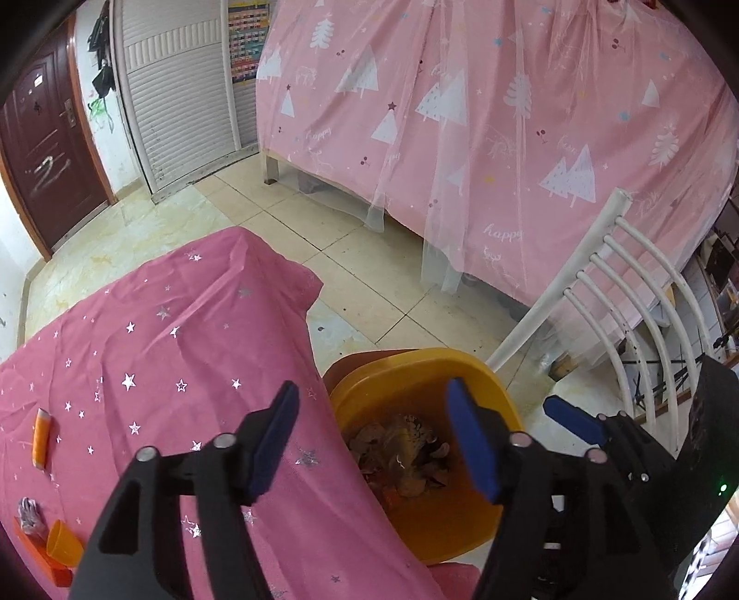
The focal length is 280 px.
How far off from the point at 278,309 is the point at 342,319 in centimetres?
89.4

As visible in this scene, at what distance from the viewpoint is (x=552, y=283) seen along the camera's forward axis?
37.5 cm

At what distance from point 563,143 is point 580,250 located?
0.668m

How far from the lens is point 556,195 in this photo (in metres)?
0.741

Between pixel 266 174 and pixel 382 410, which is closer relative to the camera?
pixel 382 410

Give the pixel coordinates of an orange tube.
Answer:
(40, 438)

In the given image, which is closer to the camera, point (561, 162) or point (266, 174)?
point (561, 162)

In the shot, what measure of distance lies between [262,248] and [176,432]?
0.189m

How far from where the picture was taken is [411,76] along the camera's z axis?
2.451 ft

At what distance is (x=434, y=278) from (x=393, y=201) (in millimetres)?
349

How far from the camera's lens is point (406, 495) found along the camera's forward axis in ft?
1.291

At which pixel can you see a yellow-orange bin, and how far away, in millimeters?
(415, 357), 310 millimeters

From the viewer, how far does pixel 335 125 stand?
1.037 m

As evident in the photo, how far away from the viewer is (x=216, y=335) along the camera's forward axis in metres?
0.183

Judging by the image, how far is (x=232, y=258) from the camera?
225mm

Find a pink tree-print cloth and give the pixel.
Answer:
[508,115]

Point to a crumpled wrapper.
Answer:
[29,513]

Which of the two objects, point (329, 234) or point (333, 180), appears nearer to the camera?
point (333, 180)

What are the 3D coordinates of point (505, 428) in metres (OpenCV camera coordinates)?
(0.045, 0.038, 0.082)

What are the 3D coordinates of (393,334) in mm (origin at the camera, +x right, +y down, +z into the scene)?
(85, 76, 1084)

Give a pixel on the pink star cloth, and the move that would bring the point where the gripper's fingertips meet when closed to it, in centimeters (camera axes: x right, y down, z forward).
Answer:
(184, 333), offset (-14.1, -2.1, 5.0)

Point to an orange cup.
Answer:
[63,543]

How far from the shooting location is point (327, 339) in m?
1.050
